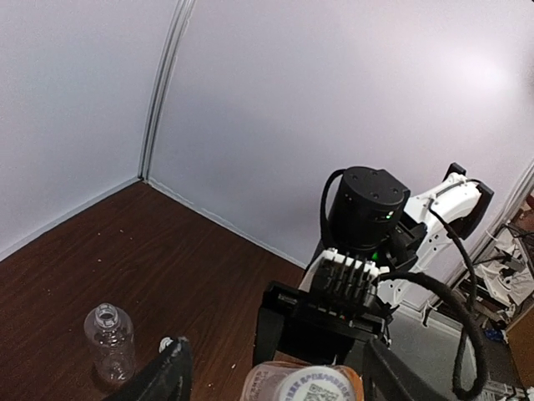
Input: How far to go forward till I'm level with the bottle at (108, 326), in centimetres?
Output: 13.2 centimetres
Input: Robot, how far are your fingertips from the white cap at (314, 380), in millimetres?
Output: 17 millimetres
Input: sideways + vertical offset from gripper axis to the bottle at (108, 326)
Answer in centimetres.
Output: 20.3 centimetres left, 15.8 centimetres down
